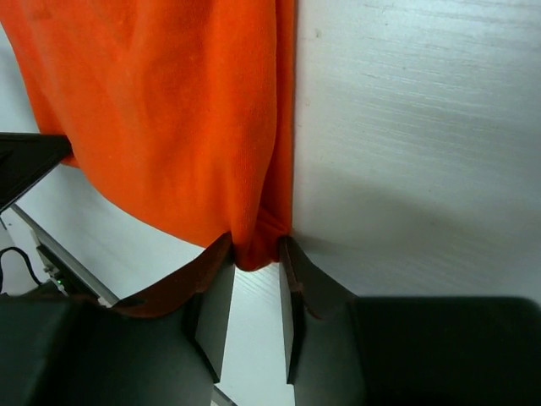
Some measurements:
Quick one: depth of pixel (100, 390), in cm? Leave out the unit.

4.0

Say the depth of pixel (41, 222). (in cm) Leave out the unit.

46.4

Could you estimate how far pixel (306, 151) is from the camera, in cm? Leave out the unit.

12.1

